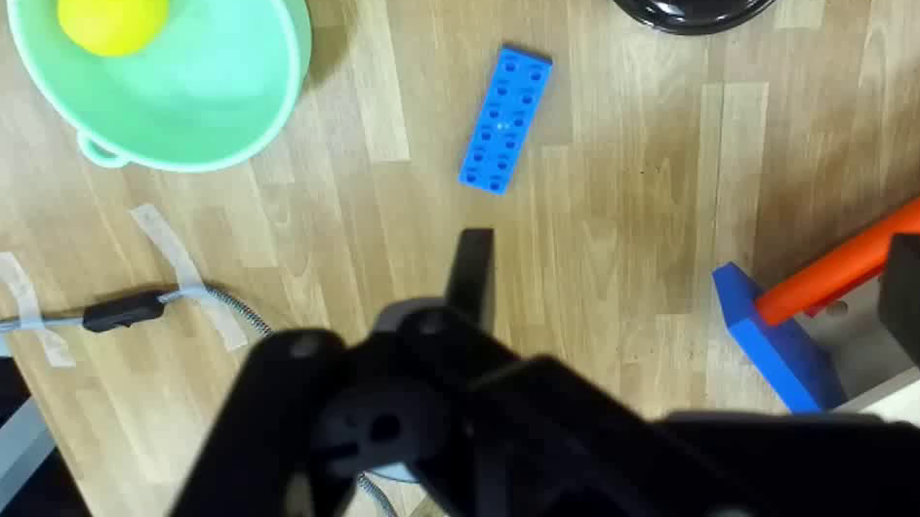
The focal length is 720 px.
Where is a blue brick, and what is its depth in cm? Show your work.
Pixel: (523, 71)
Opposite edges: (480, 112), (528, 129)
Size in the image = sqrt((528 - 480)^2 + (129 - 112)^2) = 51 px
True size: about 3.1 cm
Distance = focal length * true size / size in the image = 720 * 3.1 / 51 = 43.8 cm
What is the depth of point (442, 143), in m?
0.467
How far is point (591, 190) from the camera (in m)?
0.480
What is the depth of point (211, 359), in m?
0.558
